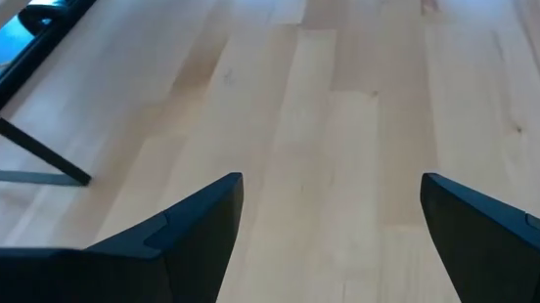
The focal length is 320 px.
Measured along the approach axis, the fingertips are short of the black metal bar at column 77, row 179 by 16.3cm.
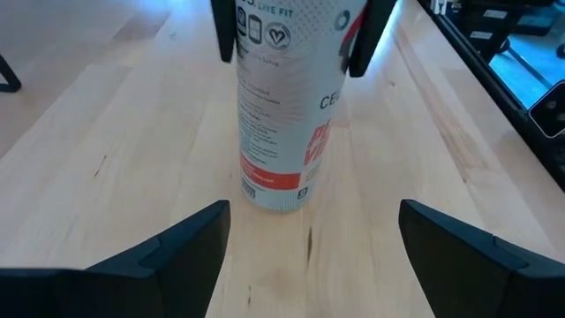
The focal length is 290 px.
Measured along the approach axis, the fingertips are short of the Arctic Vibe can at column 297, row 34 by 1.8cm.
